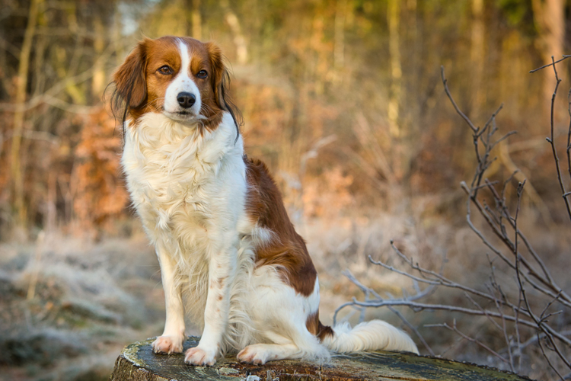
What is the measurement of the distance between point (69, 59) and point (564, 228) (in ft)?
36.5

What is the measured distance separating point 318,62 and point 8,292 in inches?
469

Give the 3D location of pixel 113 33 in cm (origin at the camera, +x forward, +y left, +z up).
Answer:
(1162, 409, 371)

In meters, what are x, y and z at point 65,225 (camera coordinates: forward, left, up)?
(9.46, 4.24, -0.68)

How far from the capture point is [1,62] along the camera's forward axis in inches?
395

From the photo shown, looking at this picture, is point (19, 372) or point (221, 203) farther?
point (19, 372)

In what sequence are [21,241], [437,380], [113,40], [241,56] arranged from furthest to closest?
[241,56] > [113,40] > [21,241] > [437,380]

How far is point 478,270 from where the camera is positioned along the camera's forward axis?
6.59 meters

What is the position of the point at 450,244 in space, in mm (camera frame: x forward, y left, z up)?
(8227, -2765, -913)

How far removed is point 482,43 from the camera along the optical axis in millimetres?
14352

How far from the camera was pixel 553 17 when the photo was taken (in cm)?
1172

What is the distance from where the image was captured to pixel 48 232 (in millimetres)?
8000

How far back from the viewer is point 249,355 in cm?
234

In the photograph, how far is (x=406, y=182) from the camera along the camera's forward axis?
9.12 meters

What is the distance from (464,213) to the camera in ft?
34.2

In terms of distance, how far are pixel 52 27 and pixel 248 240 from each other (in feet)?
33.2

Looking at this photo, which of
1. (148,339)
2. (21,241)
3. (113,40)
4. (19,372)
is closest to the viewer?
(148,339)

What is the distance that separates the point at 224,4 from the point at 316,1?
3286 millimetres

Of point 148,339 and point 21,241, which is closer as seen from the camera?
point 148,339

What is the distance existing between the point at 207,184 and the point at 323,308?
469 centimetres

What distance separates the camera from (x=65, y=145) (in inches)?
412

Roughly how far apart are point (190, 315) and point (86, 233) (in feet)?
22.4
